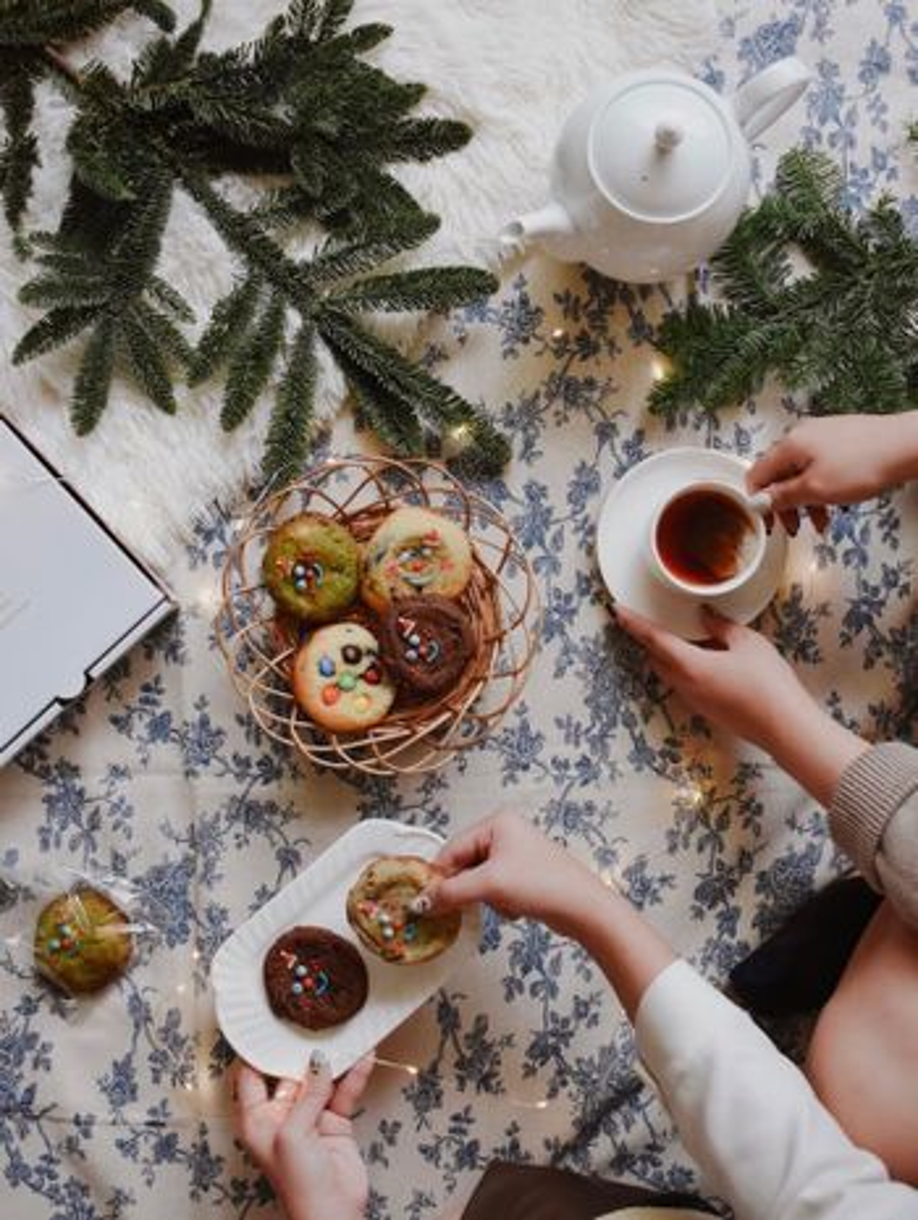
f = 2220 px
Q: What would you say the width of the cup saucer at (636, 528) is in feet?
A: 0.5 ft
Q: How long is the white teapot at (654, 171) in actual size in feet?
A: 0.8 ft
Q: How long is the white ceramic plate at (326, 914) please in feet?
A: 0.7 ft
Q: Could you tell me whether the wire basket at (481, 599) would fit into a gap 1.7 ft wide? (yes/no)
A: yes
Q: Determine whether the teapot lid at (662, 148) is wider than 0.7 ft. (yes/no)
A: no
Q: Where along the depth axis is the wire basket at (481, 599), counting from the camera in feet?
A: 5.7 ft
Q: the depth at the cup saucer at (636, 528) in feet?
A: 5.8 ft
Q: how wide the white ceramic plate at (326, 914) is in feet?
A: 0.5 ft
